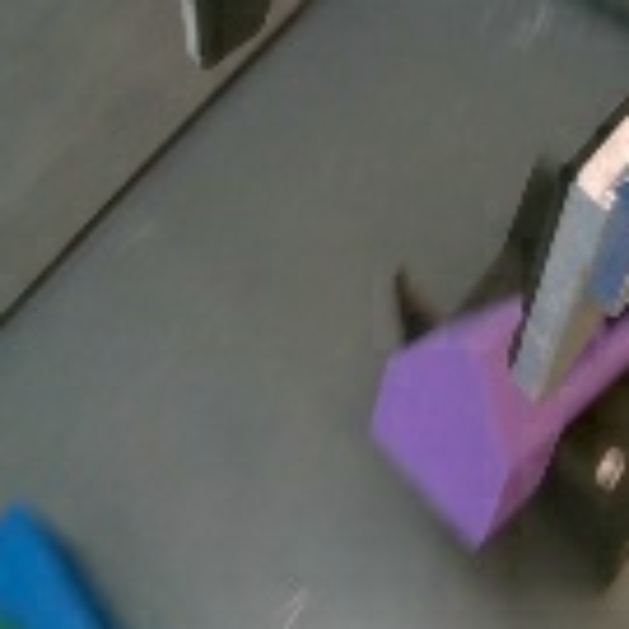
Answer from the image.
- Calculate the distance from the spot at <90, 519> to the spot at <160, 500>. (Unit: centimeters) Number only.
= 3.9
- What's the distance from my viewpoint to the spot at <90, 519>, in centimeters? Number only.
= 38.8
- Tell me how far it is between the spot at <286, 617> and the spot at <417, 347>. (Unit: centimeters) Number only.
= 14.4
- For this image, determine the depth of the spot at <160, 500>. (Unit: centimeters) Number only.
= 38.4
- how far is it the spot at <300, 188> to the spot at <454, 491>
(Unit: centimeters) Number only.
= 22.8
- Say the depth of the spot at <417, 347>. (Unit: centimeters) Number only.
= 25.3
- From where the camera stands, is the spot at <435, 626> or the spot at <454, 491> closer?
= spot at <454, 491>
